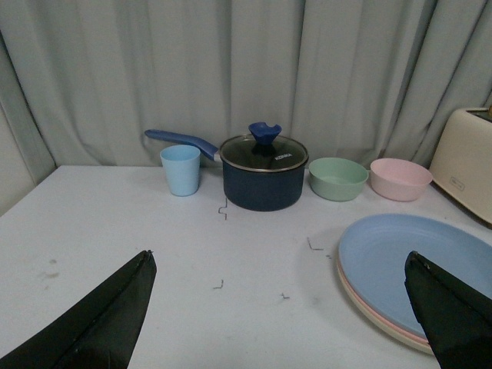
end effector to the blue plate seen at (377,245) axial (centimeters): 29
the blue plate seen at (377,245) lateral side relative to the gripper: right
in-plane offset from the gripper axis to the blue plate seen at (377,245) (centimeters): right 19 and down 24
